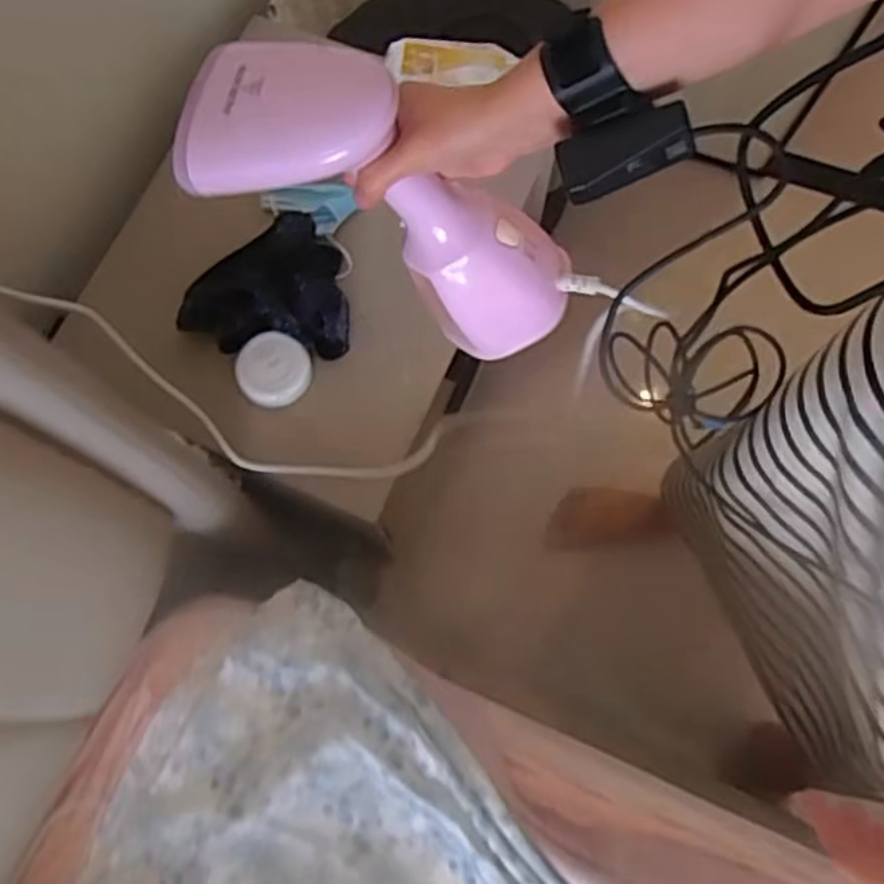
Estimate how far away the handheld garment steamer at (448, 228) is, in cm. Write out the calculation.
Endpoints: (192, 82), (566, 298)
Real size ≈ 30.0 cm
Size in the image = sqrt((566 - 192)^2 + (298 - 82)^2) = 432 px
Focal length ≈ 810 px
Distance from the camera = focal length * real size / size in the image = 810 * 30.0 / 432 = 56.2 cm
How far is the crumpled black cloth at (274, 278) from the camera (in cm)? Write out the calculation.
Endpoints: (178, 308), (350, 308)
Real size ≈ 17.2 cm
Size in the image = 350 - 178 = 172 px
Distance from the camera = focal length * real size / size in the image = 810 * 17.2 / 172 = 81.0 cm
